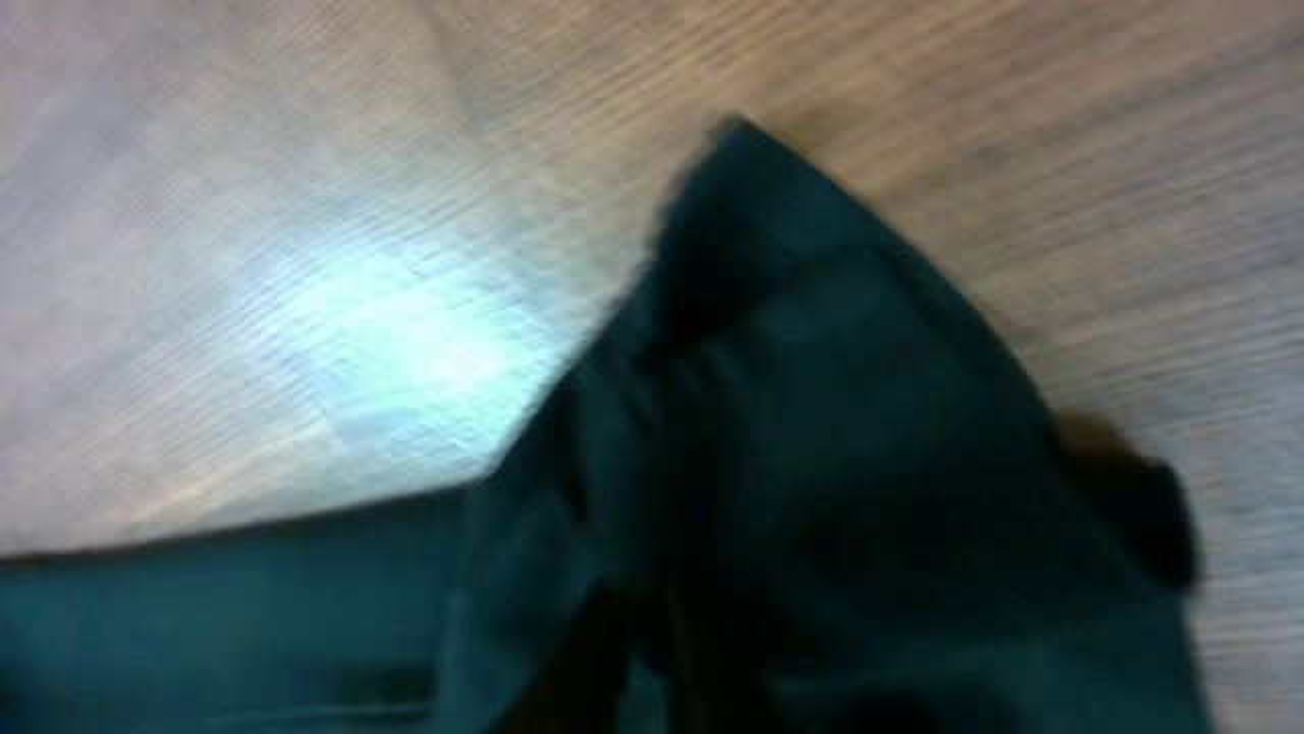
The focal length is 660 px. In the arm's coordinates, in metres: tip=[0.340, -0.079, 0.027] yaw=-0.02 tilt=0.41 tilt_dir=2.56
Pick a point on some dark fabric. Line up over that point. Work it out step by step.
Dark fabric: pixel (785, 539)
Where the gripper would land: (710, 510)
Gap right in the picture: about 0.014 m
Gap up in the picture: about -0.004 m
Picture right, in the arm's axes = (cos(yaw), sin(yaw)) = (cos(-0.02), sin(-0.02)) = (1.000, -0.020)
Picture up, in the arm's axes = (-sin(yaw), cos(yaw)) = (0.020, 1.000)
Move = gap right * picture right + gap up * picture up = 0.014 * (1.000, -0.020) + (-0.004) * (0.020, 1.000) = (0.014, -0.004) m
New position = tip + move = (0.340, -0.079) + (0.014, -0.004) = (0.354, -0.083) m
Length of the move = sqrt(0.014^2 + (-0.004)^2) = 0.015 m
Lined up before the move (within 0.02 m)? 0.015 < 0.02, so yes
